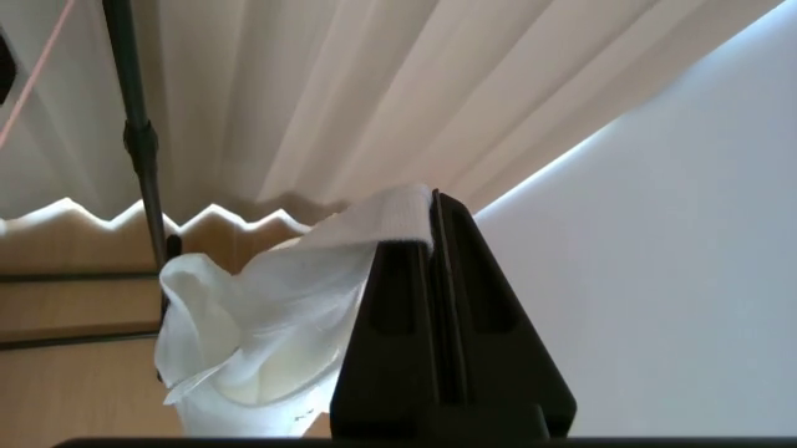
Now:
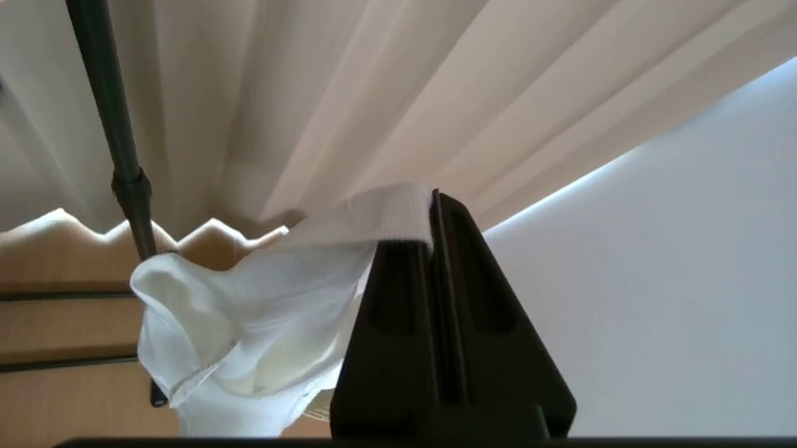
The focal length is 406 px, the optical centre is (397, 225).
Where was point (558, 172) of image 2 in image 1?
[543, 146]
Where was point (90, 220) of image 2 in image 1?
[97, 208]
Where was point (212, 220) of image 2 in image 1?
[212, 206]
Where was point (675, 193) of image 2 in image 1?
[654, 160]
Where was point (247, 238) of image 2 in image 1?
[246, 221]
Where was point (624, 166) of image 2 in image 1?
[606, 138]
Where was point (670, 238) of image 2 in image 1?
[651, 203]
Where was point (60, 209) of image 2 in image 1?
[67, 198]
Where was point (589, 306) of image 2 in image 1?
[578, 276]
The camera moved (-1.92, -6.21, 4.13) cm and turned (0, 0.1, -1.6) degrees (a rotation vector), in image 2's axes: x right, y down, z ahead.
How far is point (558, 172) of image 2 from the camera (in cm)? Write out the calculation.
In image 1: (543, 146)
Lens distortion: small
Without the rotation = (543, 146) rotated by (0, -0.1, 1.6) degrees = (544, 150)
Disparity in y = 150 - 172 = -22 px
Pixels from centre = 150 - 225 = -75 px
Depth = (focal length * move down - pixels from centre * move ahead) / disparity = (406 * (-6.21) - (-75) * 4.13) / (-22) = (-2521.26 - (-309.75)) / (-22) = -2211.51 / (-22) = 100.5 cm
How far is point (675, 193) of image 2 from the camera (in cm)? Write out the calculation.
In image 1: (654, 160)
Lens distortion: small
Without the rotation = (654, 160) rotated by (0, -0.1, 1.6) degrees = (655, 167)
Disparity in y = 167 - 193 = -26 px
Pixels from centre = 167 - 225 = -58 px
Depth = (focal length * move down - pixels from centre * move ahead) / disparity = (406 * (-6.21) - (-58) * 4.13) / (-26) = (-2521.26 - (-239.54)) / (-26) = -2281.72 / (-26) = 87.8 cm
